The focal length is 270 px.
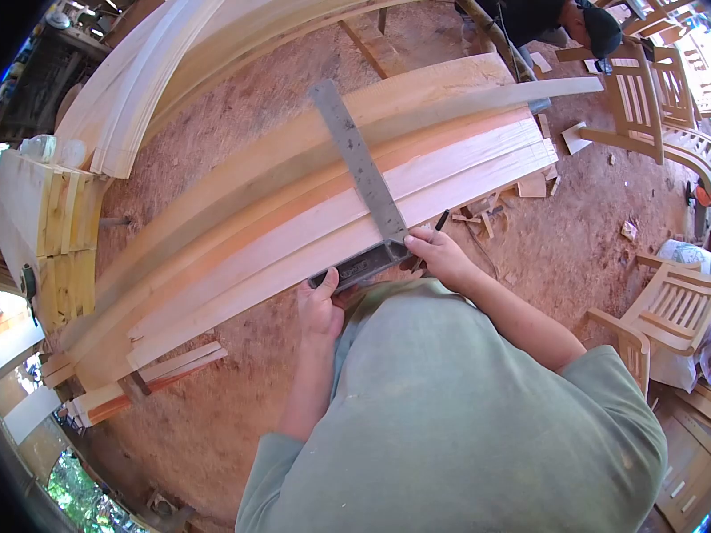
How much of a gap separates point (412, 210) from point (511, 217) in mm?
1098

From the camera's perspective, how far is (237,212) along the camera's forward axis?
484 millimetres

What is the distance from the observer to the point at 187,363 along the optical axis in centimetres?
107.0

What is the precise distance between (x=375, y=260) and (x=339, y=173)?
17.1 centimetres

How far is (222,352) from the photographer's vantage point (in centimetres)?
141.0

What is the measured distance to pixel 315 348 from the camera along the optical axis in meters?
0.43

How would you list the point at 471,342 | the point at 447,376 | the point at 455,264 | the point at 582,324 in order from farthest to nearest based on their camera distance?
the point at 582,324 → the point at 455,264 → the point at 471,342 → the point at 447,376

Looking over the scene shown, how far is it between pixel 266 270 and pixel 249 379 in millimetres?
1265

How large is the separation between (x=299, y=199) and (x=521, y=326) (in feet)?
1.41

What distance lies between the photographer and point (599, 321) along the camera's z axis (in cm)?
127.2

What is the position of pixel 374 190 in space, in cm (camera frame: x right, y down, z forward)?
(3.1, -12.6, 43.9)

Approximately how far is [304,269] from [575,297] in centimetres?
169.8

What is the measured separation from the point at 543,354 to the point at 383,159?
0.43m

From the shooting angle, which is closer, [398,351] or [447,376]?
[447,376]

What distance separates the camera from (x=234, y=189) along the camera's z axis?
48.5 centimetres

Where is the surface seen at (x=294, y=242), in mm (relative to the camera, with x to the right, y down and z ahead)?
(-105, -41, 465)

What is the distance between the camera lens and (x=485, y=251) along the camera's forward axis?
1327 millimetres

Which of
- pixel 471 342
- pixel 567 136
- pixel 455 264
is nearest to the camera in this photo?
pixel 471 342

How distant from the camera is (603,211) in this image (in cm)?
117.3

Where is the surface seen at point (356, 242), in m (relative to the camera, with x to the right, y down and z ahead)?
(0.002, -0.041, 0.460)

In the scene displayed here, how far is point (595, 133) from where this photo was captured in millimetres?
1045

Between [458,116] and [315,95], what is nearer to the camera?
[315,95]

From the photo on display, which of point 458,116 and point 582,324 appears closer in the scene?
point 458,116
